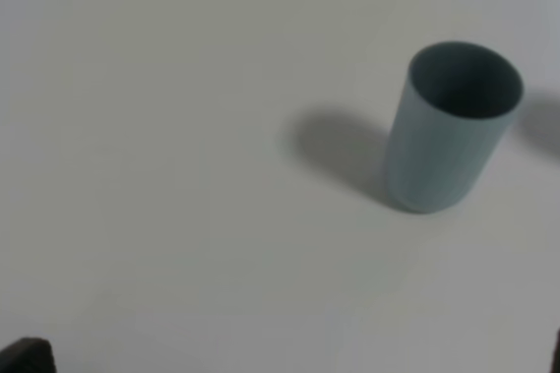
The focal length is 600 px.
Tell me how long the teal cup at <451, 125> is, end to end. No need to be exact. 4 inches.
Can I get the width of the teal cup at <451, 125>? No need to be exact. 2 inches.
